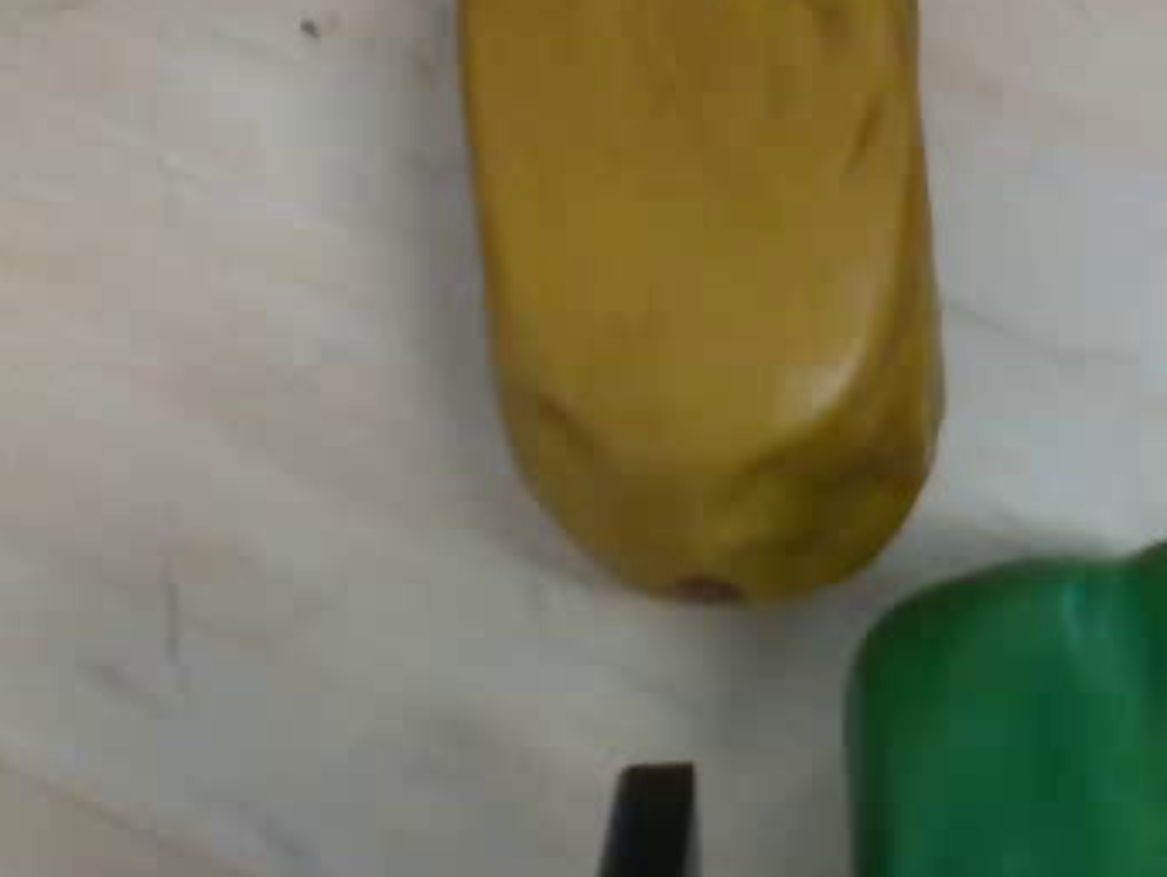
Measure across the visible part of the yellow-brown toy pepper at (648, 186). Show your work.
Real size ≈ 4.4 cm
Edge pixels: (477, 198), (927, 168)
Size in pixels = √((927 − 477)² + (198 − 168)²) = 451 px
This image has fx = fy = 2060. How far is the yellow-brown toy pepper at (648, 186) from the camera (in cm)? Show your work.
Depth = focal length × real size ÷ size in pixels = 2060 × 4.4 ÷ 451 = 20.1 cm
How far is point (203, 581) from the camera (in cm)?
24.1
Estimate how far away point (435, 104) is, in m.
0.253
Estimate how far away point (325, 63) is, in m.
0.253
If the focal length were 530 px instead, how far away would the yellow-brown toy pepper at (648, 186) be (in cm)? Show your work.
Depth = focal length × real size ÷ size in pixels = 530 × 4.4 ÷ 451 = 5.2 cm
